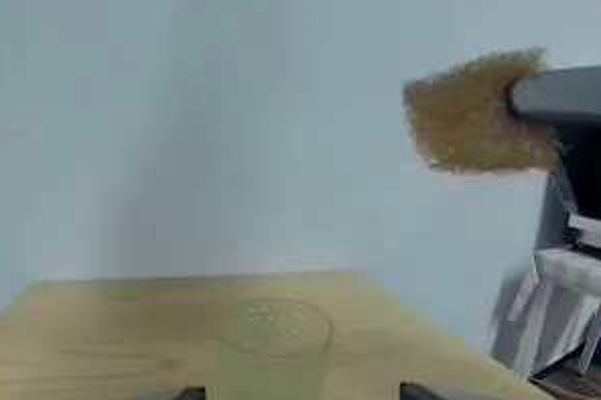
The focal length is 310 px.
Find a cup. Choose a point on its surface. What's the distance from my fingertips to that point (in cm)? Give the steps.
Where the fingertips would meet: pixel (321, 377), depth: about 11.0 cm
Cup: pixel (275, 376), depth: about 16.0 cm
Forward = object depth - fingertip depth = 16.0 - 11.0 = 5.0 cm
Right of the fingertips: about -2.2 cm
Down from the fingertips: about 2.4 cm
Distance = sqrt(forward^2 + right^2 + down^2) = sqrt(5.0^2 + (-2.2)^2 + 2.4^2) = 6.0 cm
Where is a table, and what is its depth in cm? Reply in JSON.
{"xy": [57, 350], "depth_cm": 27.1}
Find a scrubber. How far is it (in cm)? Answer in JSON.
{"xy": [474, 116], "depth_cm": 15.4}
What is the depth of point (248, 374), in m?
0.162
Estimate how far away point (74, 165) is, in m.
0.413
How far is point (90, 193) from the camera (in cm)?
43.2
